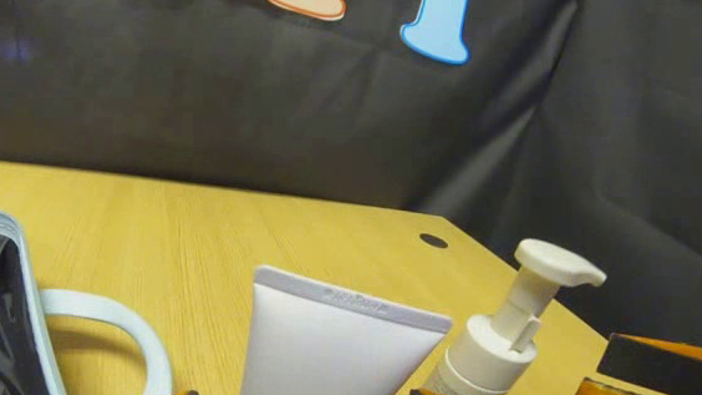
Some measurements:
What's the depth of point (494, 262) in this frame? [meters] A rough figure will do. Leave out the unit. 0.71
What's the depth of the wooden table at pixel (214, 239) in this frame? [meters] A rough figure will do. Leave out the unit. 0.45
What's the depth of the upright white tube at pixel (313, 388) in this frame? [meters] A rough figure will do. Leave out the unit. 0.10
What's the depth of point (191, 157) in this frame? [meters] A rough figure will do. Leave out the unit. 0.58
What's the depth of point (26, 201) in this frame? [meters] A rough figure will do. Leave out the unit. 0.38
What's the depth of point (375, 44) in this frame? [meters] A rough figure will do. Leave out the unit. 0.63
